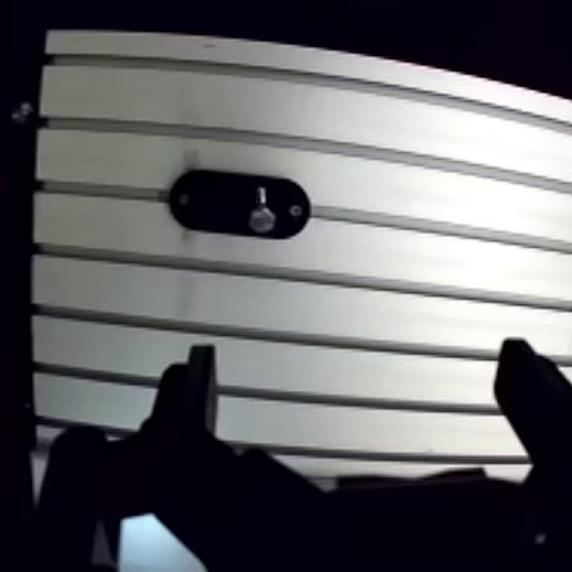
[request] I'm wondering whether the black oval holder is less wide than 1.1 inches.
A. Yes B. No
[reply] B.
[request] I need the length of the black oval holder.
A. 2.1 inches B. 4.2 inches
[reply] B.
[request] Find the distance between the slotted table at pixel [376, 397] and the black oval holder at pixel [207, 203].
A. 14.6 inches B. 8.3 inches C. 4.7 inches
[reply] B.
